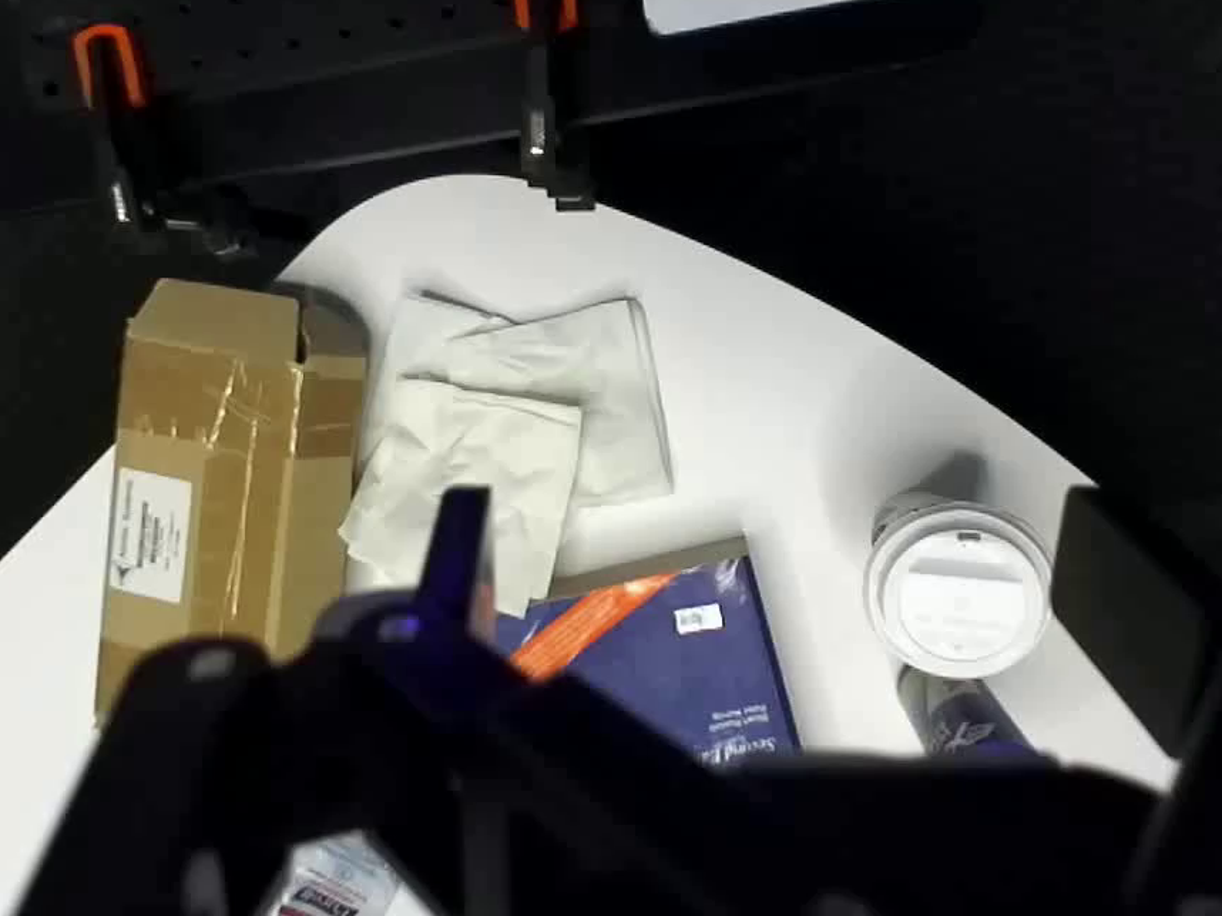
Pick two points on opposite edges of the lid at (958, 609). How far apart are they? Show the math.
Actual span ≈ 8.8 cm
Edges: (958, 503), (958, 677)
Apparent span = 677 − 503 = 174 px
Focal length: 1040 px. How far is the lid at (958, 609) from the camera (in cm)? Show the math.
Distance from the camera = focal length × actual span ÷ apparent span = 1040 × 8.8 ÷ 174 = 52.6 cm
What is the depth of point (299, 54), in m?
0.52
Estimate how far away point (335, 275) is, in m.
0.65
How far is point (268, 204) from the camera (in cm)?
69.1
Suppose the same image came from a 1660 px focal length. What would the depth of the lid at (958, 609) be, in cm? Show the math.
Distance from the camera = focal length × actual span ÷ apparent span = 1660 × 8.8 ÷ 174 = 84.0 cm
